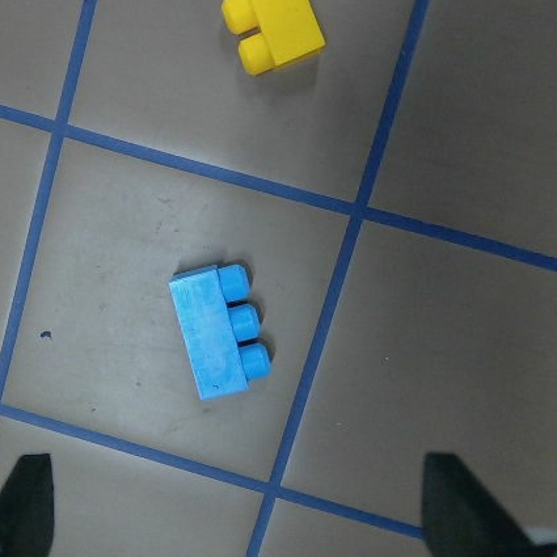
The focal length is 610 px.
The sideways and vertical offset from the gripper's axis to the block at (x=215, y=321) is 0.1 centimetres right and 3.4 centimetres down.
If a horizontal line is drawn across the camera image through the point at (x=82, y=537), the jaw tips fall above it.
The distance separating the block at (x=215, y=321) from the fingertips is 29.6 centimetres.
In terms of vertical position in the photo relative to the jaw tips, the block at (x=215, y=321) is further up.
